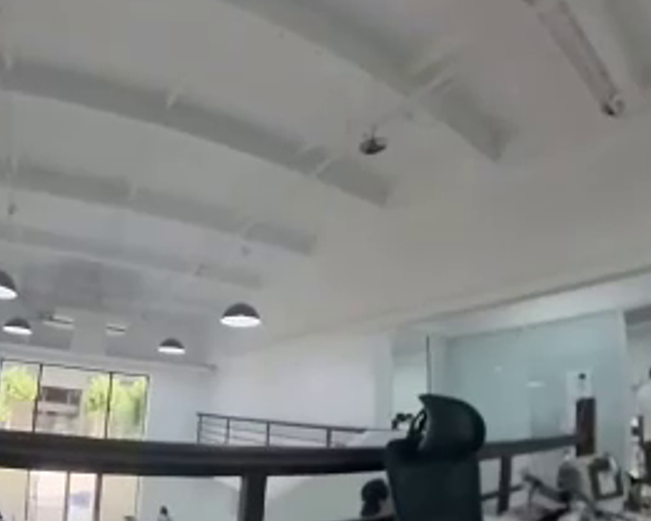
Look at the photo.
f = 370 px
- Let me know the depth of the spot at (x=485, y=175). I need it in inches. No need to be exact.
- 160 in
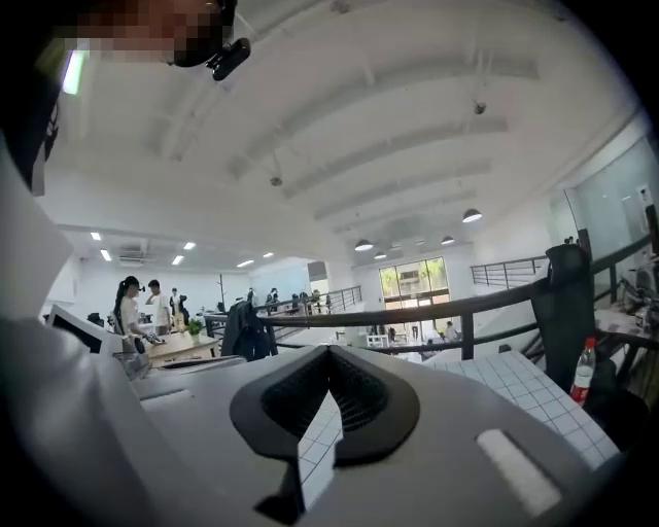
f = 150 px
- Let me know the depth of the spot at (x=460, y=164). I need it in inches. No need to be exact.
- 106 in
